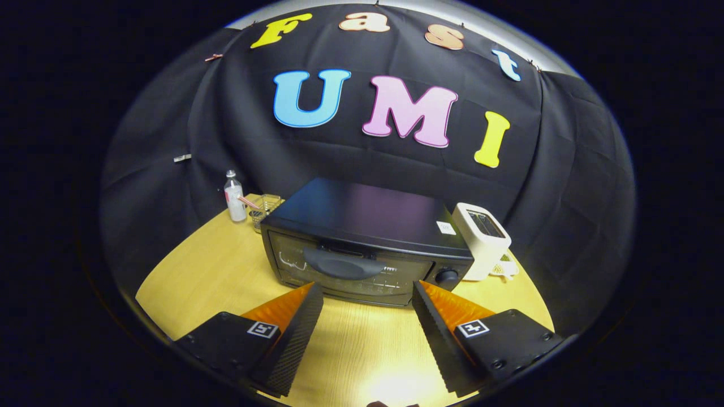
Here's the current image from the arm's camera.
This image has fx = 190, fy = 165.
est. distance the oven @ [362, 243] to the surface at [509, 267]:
530 millimeters.
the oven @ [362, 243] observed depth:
242 millimeters.
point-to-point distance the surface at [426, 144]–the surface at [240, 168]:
840 millimeters.
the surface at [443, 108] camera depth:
600 millimeters.
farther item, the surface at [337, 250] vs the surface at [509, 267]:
The surface at [509, 267].
